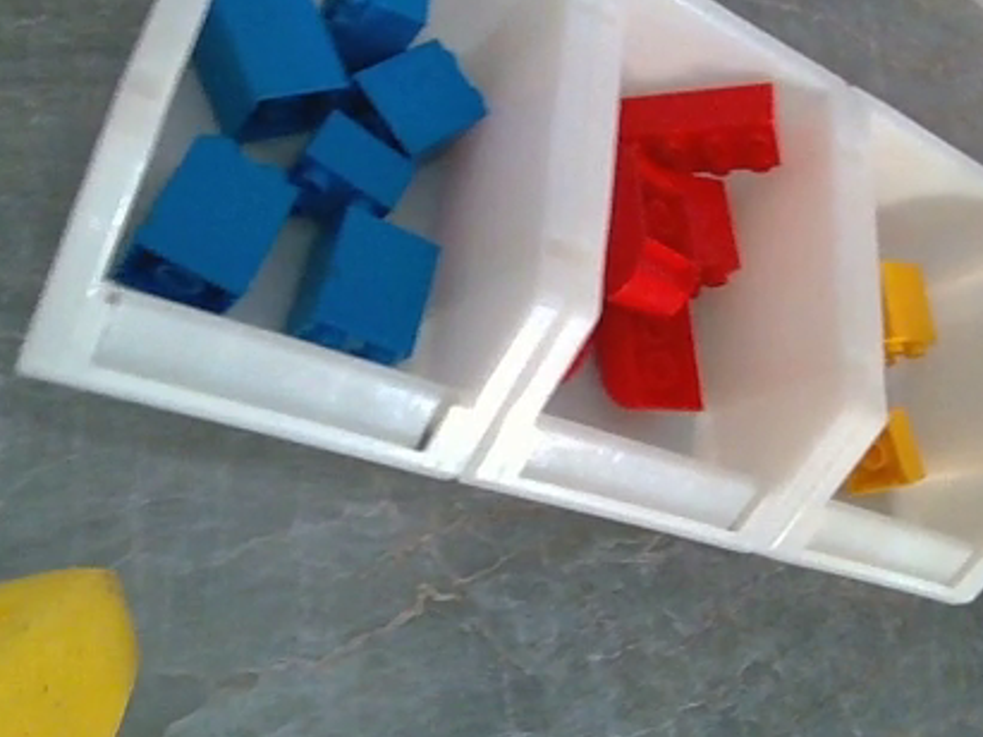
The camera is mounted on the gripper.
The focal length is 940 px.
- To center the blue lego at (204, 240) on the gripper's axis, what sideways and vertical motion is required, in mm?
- left: 103 mm; down: 32 mm
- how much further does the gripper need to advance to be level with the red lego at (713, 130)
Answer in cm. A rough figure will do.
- 28 cm
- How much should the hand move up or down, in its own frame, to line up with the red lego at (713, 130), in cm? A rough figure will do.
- down: 4 cm
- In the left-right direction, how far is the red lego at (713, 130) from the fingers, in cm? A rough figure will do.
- right: 5 cm
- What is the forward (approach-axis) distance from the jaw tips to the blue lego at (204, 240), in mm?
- 160 mm
